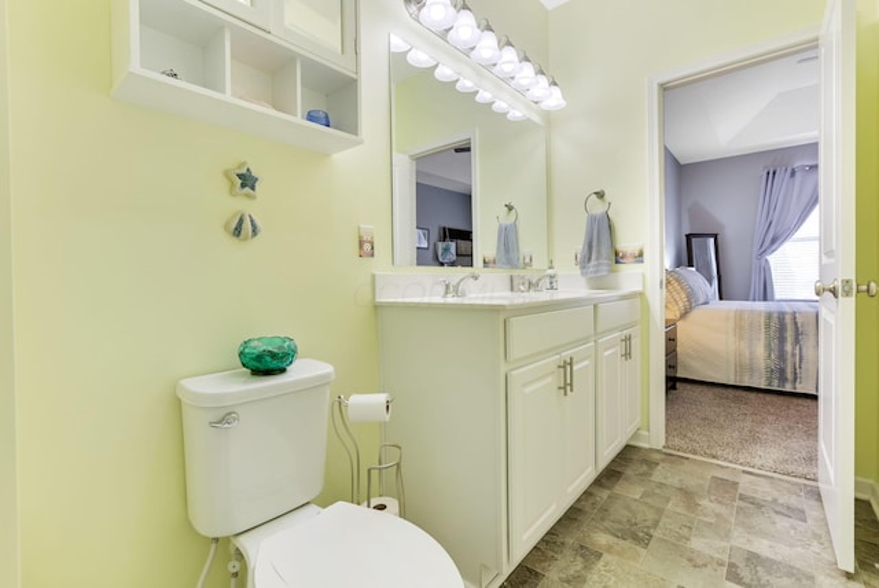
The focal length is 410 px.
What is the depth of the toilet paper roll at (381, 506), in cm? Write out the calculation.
Edge pixels: (361, 503), (400, 513)
Real span ≈ 13.3 cm
Span in the image = √((400 − 361)² + (513 − 503)²) = 40 px
Depth = focal length × real span / span in the image = 410 × 13.3 / 40 = 136.3 cm
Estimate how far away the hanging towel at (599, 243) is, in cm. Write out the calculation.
Edge pixels: (596, 211), (596, 276)
Real span ≈ 37.2 cm
Span in the image = 276 − 211 = 65 px
Depth = focal length × real span / span in the image = 410 × 37.2 / 65 = 234.6 cm
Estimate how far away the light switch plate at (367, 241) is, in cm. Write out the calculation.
Edge pixels: (366, 225), (366, 257)
Real span ≈ 11.7 cm
Span in the image = 257 − 225 = 32 px
Depth = focal length × real span / span in the image = 410 × 11.7 / 32 = 149.9 cm
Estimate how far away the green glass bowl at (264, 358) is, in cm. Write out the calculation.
Edge pixels: (237, 355), (298, 352)
Real span ≈ 15.7 cm
Span in the image = √((298 − 237)² + (355 − 352)²) = 61 px
Depth = focal length × real span / span in the image = 410 × 15.7 / 61 = 105.5 cm
